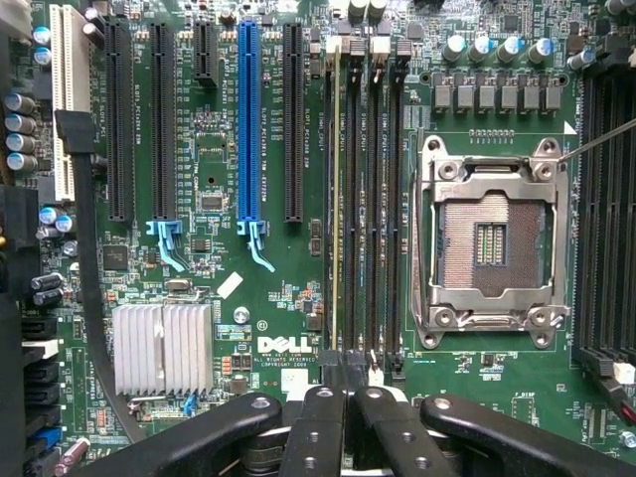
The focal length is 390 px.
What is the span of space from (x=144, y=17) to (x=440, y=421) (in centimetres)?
21.1

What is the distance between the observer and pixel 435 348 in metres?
0.196

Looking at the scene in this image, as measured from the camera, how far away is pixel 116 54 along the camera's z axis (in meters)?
0.177

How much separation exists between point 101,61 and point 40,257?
100 millimetres

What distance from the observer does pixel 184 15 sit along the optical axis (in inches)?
7.34

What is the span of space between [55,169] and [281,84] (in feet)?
0.364

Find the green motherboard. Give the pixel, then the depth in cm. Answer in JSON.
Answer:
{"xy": [268, 297], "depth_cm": 19.4}

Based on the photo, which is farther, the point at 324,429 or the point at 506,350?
the point at 506,350

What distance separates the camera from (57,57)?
6.77 inches

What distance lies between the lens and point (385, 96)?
0.616 feet

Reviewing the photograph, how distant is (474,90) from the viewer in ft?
0.616

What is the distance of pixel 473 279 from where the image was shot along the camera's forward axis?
0.625ft

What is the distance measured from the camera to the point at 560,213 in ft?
0.626

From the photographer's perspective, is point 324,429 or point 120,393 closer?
point 324,429

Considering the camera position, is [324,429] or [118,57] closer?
[324,429]

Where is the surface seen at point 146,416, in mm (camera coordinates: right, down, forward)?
(-86, 87, 195)

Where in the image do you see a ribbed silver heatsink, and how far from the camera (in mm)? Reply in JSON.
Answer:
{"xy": [162, 349], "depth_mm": 187}

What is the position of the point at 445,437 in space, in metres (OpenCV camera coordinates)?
(0.032, 0.048, 0.096)

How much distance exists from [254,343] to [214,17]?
0.160m

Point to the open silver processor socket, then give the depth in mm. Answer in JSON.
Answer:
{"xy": [491, 244], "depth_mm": 191}
